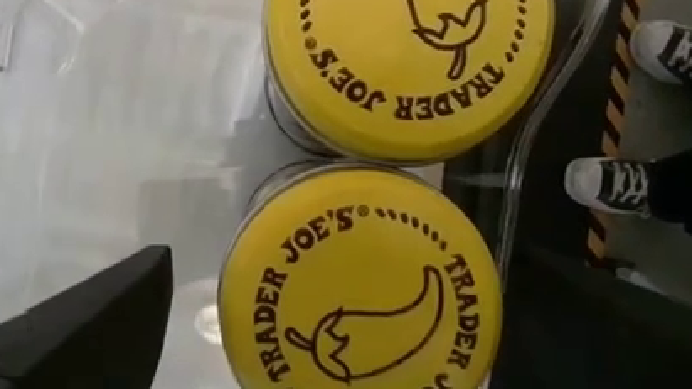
Estimate how far from the lens the spot at <489, 305> is. (Unit: inches) Answer in a sentence.
I'd say 3.6 in.

What distance is the spot at <218, 196> from the camera at in inches? Tell me briefly.
Depth: 7.8 in.

What is the depth value of the spot at <184, 369> in inches? Tell me briefly.
About 7.9 in from the camera.

Distance from camera: which is greater, the spot at <113, 303> or the spot at <659, 283>? Answer in a sentence.
The more distant is the spot at <659, 283>.

Depth to the spot at <674, 334>, please. (Unit: inches) Tell me briefly.
2.9 in.

